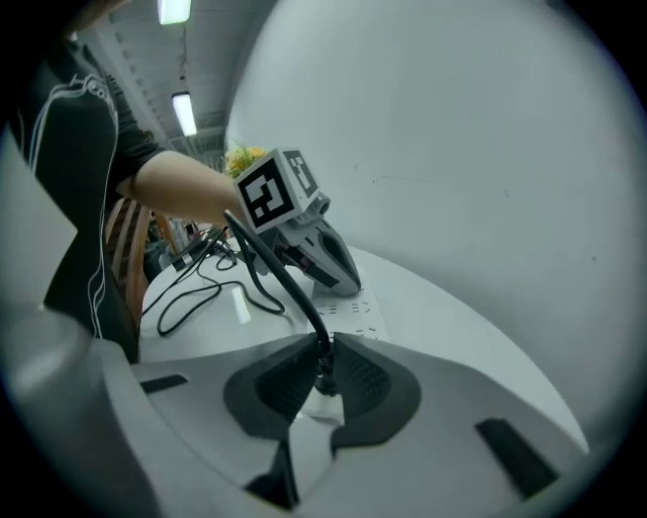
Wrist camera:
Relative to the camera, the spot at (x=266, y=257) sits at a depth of 8.2 centimetres.
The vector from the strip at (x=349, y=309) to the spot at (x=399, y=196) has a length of 26.3 centimetres.
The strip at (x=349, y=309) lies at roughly 19.0 centimetres from the camera.
